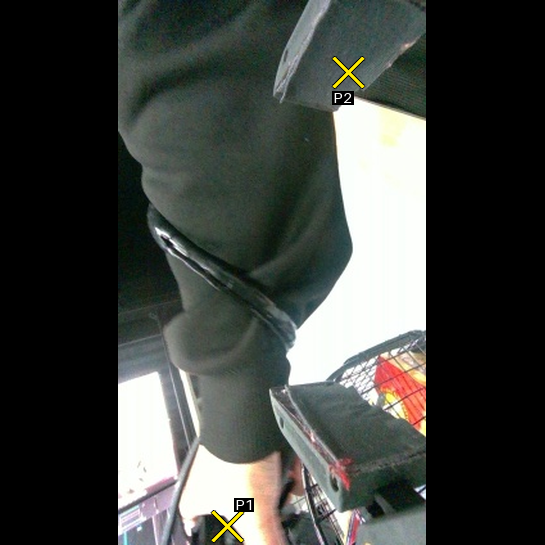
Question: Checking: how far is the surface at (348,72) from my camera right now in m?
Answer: Roughly 0.074 m

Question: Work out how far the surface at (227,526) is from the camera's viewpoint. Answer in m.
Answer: Roughly 0.194 m

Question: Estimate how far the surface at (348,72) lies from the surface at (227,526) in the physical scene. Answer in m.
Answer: Roughly 0.266 m

